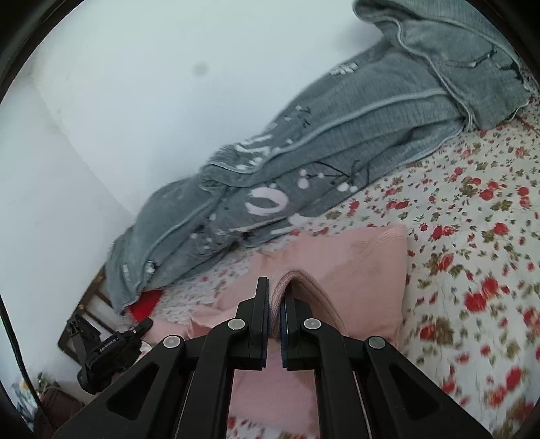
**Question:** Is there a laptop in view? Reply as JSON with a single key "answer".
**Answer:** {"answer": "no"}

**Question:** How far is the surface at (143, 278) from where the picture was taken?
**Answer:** 26.8 in

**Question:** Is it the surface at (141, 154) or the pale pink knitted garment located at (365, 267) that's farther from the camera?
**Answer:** the surface at (141, 154)

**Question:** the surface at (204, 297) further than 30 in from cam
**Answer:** no

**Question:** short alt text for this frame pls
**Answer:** Black robot gripper over pink clothing on a flower-print sheet.

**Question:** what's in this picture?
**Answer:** A wide-angle view over a black gripper shows a pink garment on a floral sheet, with a bunched-up blue-grey denim item behind it.

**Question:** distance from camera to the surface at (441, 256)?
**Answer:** 6.7 in

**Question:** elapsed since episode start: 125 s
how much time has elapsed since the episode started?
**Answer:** 125 s have elapsed since the episode started.

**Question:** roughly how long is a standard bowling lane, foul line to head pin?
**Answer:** 60 feet, about 18.3 m

